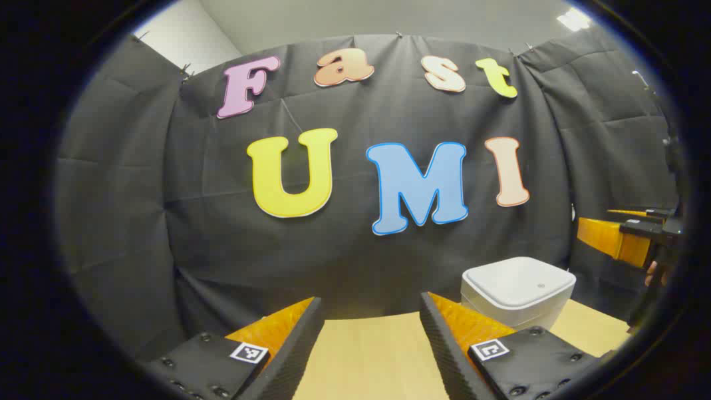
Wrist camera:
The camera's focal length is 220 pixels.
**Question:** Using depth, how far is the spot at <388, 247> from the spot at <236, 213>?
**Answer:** About 52.0 cm.

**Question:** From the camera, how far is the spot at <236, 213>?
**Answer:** 64.9 cm.

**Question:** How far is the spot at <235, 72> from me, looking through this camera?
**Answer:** Depth: 64.8 cm.

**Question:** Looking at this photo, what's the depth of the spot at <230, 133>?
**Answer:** That's 65.2 cm.

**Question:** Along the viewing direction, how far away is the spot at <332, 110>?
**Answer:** The spot at <332, 110> sits about 63.7 cm away.

